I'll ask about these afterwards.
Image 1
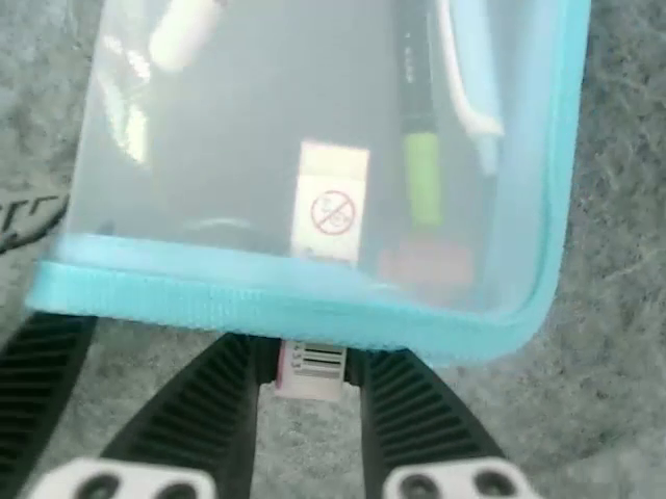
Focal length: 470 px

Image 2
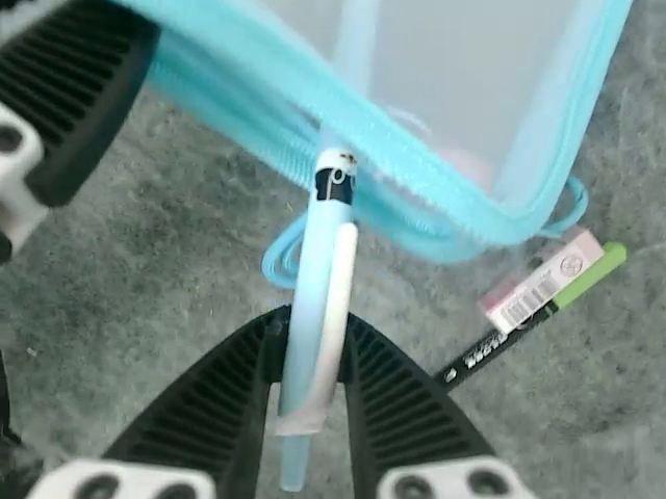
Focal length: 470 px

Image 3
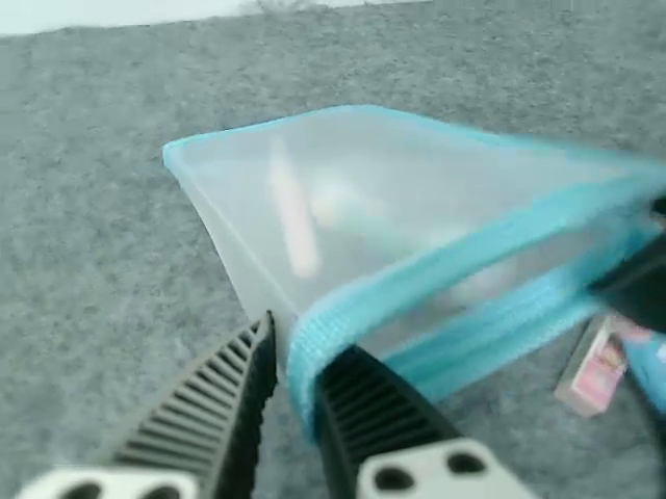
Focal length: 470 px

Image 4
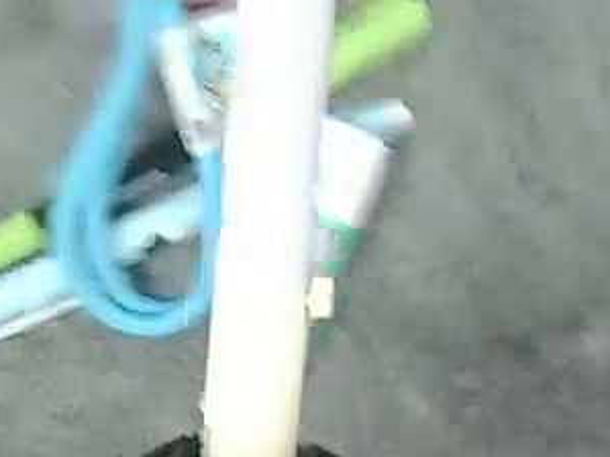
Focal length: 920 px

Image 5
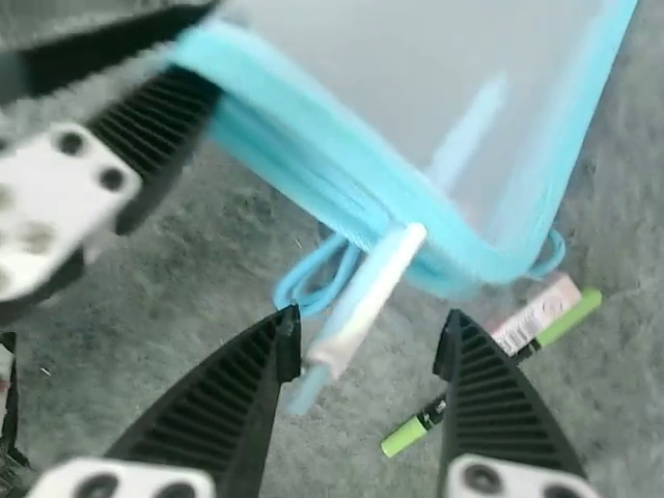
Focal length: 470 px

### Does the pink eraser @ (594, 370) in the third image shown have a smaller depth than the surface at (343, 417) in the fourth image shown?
yes

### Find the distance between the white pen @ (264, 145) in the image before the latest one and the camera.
5.1 in

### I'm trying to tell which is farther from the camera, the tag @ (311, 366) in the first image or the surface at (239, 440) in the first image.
the tag @ (311, 366) in the first image

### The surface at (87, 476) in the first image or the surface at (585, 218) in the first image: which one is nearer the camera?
the surface at (87, 476) in the first image

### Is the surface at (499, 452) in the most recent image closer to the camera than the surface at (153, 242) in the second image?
yes

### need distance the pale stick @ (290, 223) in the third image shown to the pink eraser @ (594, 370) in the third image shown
5.4 in

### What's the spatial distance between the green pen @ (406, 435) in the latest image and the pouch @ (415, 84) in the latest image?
7.2 in

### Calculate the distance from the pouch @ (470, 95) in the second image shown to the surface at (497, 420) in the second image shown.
6.4 in

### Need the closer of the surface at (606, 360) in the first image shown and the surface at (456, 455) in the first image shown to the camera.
the surface at (456, 455) in the first image shown

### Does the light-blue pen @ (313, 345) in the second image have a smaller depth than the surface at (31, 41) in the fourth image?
yes

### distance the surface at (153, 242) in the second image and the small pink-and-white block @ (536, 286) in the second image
7.1 in

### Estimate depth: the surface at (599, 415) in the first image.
9.2 in

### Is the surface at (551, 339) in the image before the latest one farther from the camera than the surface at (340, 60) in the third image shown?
no

